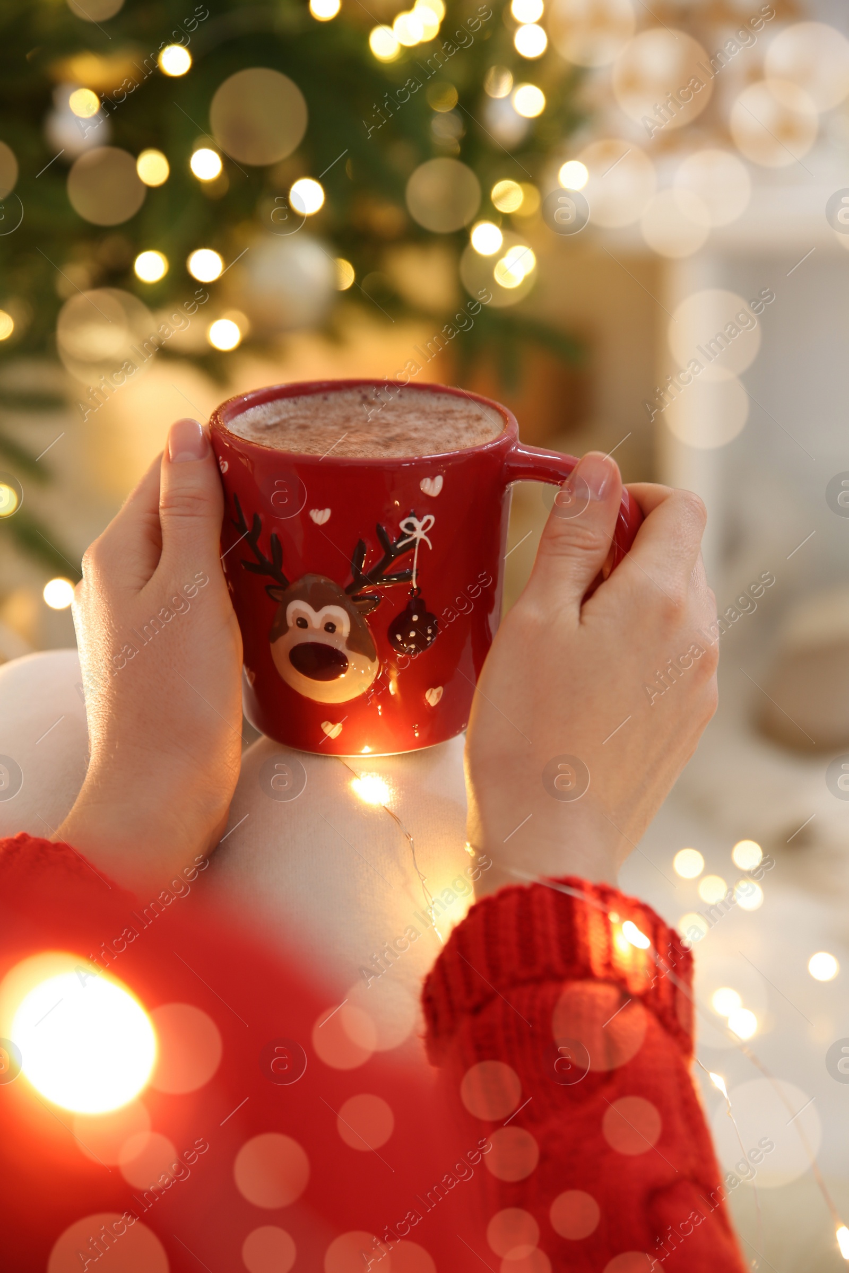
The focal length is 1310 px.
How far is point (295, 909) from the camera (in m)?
0.359
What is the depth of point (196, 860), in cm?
38.0
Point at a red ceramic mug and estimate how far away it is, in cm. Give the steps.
Location: (372, 576)
Edge pixels: (292, 743), (456, 392)
Size in the image = √((456 - 292)² + (743 - 392)²) = 387 px
Actual size ≈ 11.0 cm
Distance from the camera = focal length · actual size / size in the image = 1310 · 11.0 / 387 = 37.2 cm
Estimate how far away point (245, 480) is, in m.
0.365
